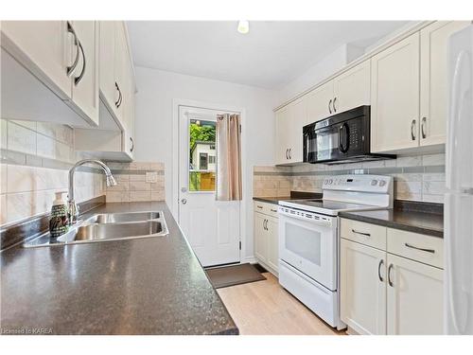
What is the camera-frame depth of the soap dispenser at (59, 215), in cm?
101.2
